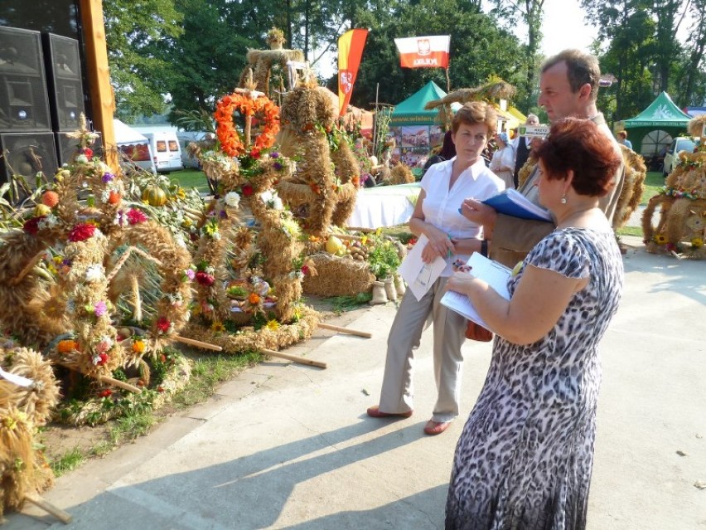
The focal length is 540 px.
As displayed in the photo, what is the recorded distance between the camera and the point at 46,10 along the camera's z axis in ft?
19.6

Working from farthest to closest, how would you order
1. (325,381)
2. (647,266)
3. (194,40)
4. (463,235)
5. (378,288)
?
(194,40)
(647,266)
(378,288)
(325,381)
(463,235)

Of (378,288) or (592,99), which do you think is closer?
(592,99)

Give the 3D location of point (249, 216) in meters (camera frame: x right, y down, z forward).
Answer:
(-1.06, -0.50, 5.44)

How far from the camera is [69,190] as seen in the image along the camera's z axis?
134 inches

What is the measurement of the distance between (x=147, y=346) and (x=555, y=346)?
2.78m

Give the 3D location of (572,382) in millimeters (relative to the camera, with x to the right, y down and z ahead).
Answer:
(721, 387, 1765)

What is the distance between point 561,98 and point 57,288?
3.15 m

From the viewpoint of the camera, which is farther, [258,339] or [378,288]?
[378,288]

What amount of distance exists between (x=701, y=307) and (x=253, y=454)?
5.24 metres

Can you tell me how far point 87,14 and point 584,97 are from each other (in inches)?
232

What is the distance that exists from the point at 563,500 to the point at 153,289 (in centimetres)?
409

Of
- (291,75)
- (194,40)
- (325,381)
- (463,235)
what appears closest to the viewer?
(463,235)

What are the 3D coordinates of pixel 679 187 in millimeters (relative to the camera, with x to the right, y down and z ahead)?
(5046, -1205, 8297)

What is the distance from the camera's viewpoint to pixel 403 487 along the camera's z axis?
2.78 meters

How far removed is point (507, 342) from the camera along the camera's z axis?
73.2 inches

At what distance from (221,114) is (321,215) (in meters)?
1.50

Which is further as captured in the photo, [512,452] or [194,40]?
[194,40]

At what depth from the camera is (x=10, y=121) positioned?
212 inches

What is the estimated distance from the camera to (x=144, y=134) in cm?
2367

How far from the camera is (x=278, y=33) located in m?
10.3

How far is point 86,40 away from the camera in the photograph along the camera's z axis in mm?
6293

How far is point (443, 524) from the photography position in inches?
99.2
